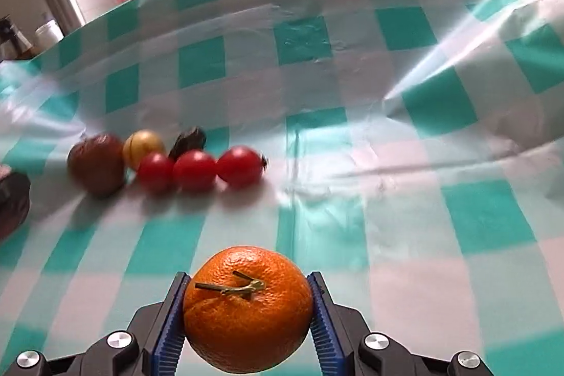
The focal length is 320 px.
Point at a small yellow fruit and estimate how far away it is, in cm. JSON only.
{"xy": [144, 147], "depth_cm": 28.1}
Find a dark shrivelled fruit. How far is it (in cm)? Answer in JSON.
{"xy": [189, 140], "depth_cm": 27.6}
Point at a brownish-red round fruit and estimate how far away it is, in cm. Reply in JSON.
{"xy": [97, 166], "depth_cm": 27.5}
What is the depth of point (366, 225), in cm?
18.6
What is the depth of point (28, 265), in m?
0.264
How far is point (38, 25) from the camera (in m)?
0.539
